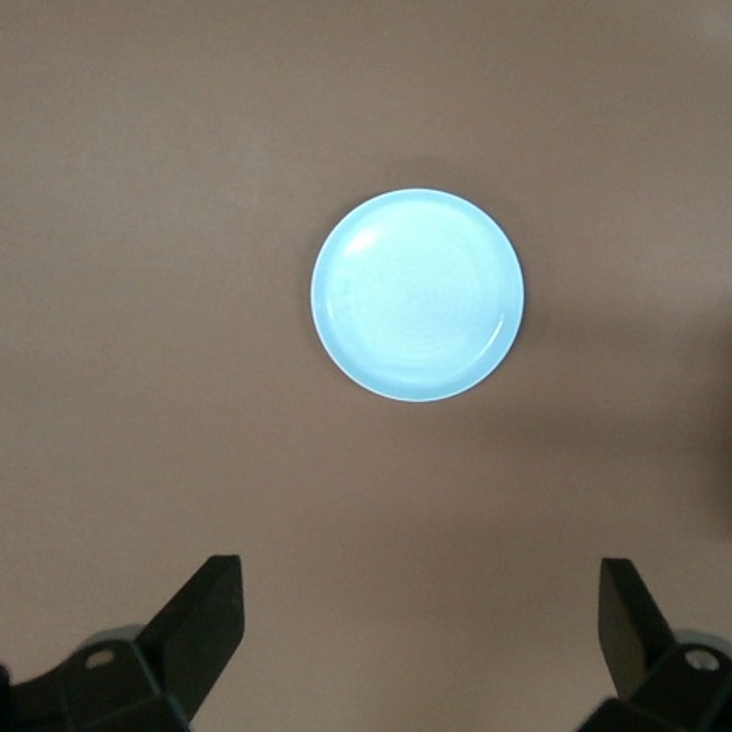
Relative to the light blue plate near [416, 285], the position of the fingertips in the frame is lower.
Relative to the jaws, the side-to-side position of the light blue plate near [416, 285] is 2.8 cm left.
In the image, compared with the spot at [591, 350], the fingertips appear lower.
